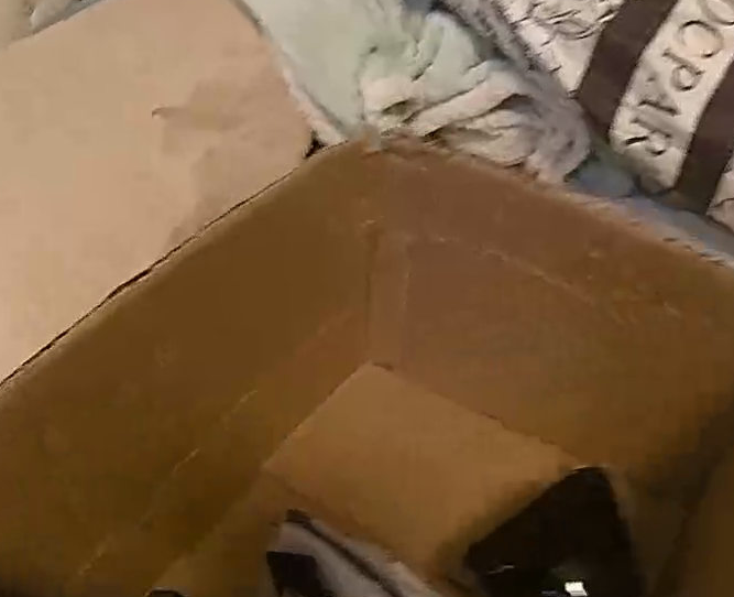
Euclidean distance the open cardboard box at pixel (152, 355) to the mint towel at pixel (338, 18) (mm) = 425
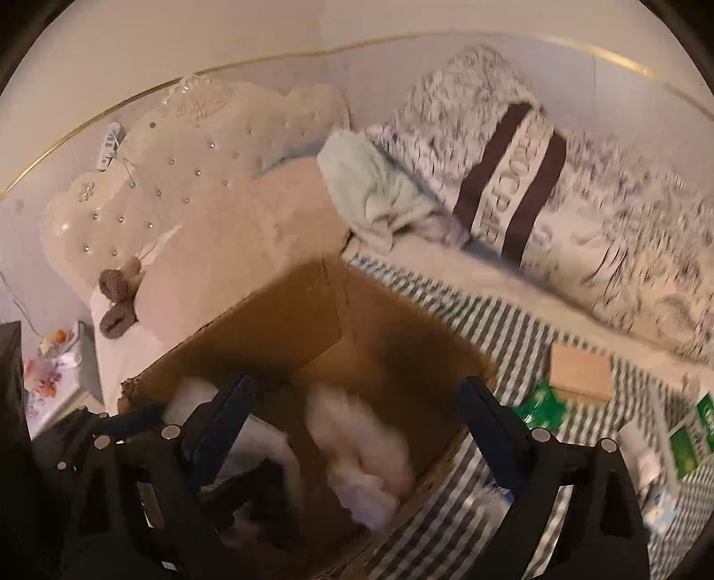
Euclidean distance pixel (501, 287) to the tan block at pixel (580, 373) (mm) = 223
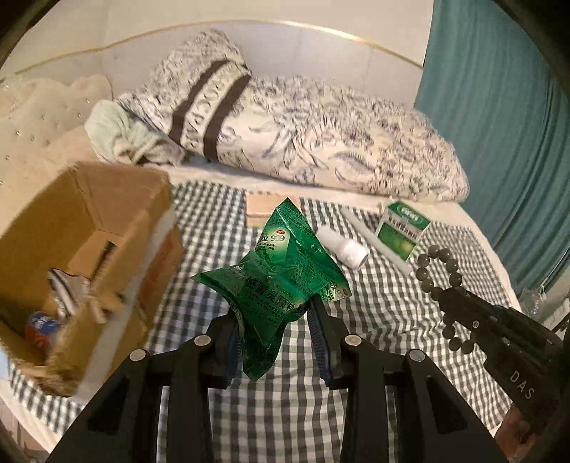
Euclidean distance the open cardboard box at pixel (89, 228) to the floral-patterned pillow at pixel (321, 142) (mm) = 536
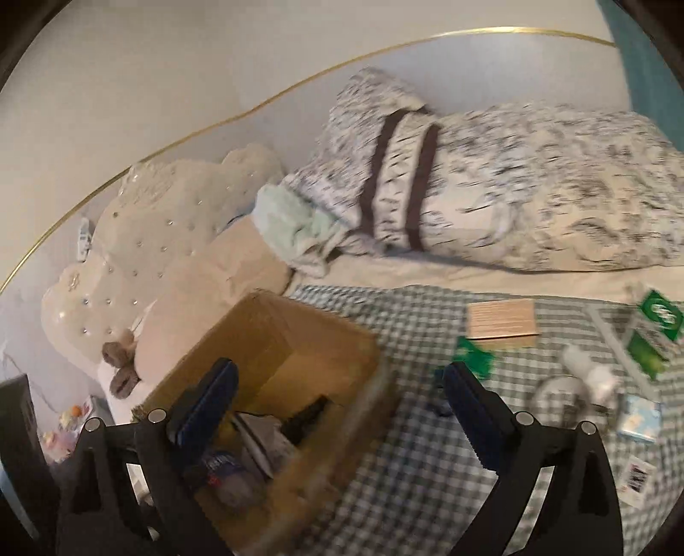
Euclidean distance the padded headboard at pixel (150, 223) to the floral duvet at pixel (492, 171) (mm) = 1263
